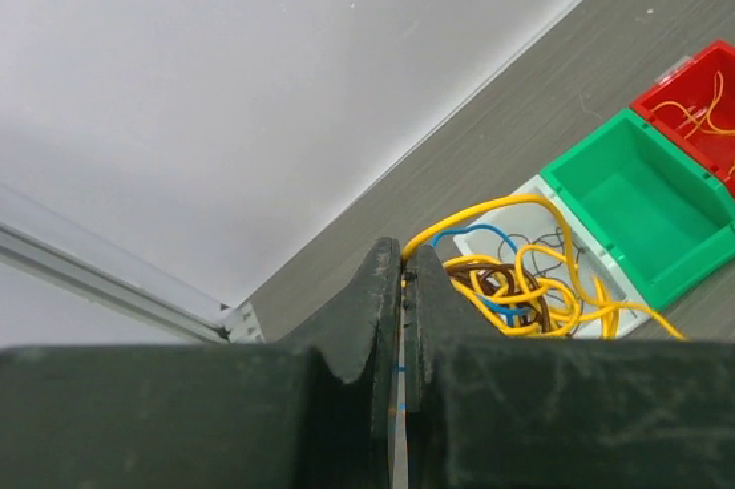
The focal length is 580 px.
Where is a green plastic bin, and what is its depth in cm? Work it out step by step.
Pixel: (654, 206)
Endpoints: (593, 133), (709, 272)
Apparent span = √((709 − 593)² + (272 − 133)²) = 181 px
Actual span ≈ 18.2 cm
Depth = focal length × actual span / apparent span = 580 × 18.2 / 181 = 58.3 cm
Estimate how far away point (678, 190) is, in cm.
61.4
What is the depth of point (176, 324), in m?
0.83
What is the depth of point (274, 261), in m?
0.88
